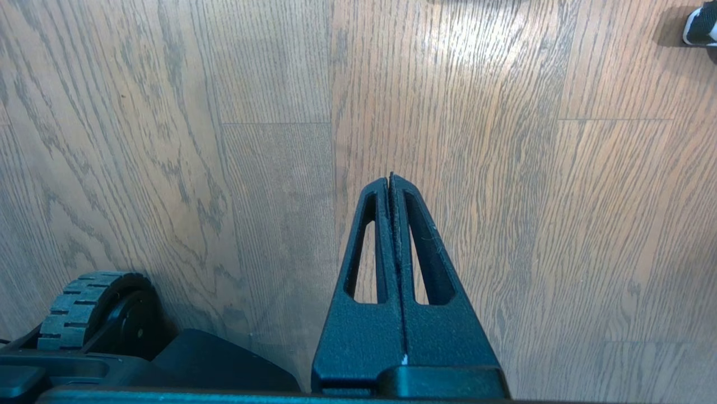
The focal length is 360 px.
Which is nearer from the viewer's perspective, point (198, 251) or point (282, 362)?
point (198, 251)

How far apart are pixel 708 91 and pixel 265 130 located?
0.488 metres

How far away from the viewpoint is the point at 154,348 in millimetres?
483

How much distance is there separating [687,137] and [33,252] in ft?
2.738

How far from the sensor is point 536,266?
463mm

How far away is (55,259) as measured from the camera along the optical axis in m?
0.489

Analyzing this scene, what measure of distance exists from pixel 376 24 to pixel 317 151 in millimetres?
148

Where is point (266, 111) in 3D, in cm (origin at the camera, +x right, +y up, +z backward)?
(-10.1, 10.1, -40.2)

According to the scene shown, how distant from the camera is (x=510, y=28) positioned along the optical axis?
363mm

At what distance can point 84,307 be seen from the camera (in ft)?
1.272

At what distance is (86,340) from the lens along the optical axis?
376mm

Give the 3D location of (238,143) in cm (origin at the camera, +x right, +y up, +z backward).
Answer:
(-13.7, 6.8, -41.7)

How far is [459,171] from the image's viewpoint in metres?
0.418

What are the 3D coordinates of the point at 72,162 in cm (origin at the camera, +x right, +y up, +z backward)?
(-34.8, 4.8, -43.6)

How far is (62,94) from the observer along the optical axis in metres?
0.406

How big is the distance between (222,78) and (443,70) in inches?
9.44

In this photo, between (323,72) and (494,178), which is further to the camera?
(494,178)

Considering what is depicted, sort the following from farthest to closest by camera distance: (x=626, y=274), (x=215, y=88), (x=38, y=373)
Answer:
(x=626, y=274) > (x=215, y=88) > (x=38, y=373)

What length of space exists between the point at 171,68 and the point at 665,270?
25.85 inches

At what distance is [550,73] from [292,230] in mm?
343

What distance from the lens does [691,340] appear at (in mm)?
502

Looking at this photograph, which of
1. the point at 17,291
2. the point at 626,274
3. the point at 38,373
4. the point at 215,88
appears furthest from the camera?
the point at 17,291

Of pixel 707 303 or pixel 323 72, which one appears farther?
pixel 707 303
